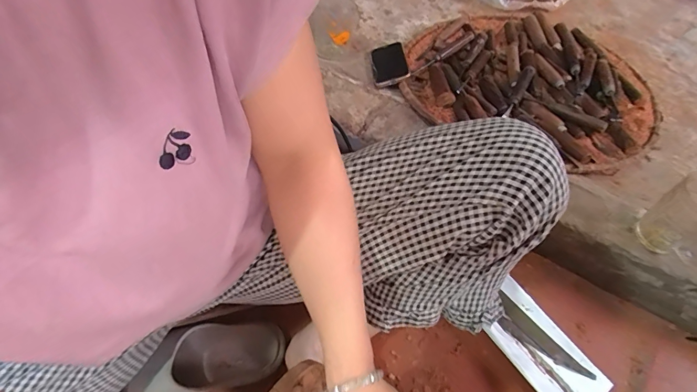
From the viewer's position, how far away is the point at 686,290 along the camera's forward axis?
21.87 inches

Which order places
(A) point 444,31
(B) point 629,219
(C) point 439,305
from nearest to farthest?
(C) point 439,305
(B) point 629,219
(A) point 444,31

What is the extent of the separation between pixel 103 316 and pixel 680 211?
65.7cm

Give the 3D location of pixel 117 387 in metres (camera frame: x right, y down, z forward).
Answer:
(-0.280, 0.232, 0.459)

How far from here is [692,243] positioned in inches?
21.14

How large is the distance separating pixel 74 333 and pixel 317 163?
0.21 metres

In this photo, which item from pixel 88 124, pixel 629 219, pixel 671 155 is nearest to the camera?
pixel 88 124

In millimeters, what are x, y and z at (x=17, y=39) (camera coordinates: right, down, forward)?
(-128, -61, 146)

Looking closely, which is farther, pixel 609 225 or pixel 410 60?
pixel 410 60

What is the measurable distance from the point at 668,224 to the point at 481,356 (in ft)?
1.06

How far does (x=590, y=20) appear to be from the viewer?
38.14 inches

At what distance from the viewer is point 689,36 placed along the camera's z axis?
1.01m

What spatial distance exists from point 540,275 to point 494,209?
1.279 feet

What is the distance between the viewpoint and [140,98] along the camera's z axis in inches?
6.96

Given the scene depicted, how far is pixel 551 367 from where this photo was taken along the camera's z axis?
1.866 feet

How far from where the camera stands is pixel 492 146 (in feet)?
1.13

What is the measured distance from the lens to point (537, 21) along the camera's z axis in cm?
90.5

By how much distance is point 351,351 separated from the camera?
0.31 m

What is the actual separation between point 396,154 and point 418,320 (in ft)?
0.64

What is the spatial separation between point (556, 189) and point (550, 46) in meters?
0.66

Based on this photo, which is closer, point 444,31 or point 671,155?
point 671,155

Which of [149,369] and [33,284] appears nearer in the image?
[33,284]

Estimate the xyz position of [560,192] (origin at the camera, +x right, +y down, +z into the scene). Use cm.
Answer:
(18.7, -0.3, 33.6)
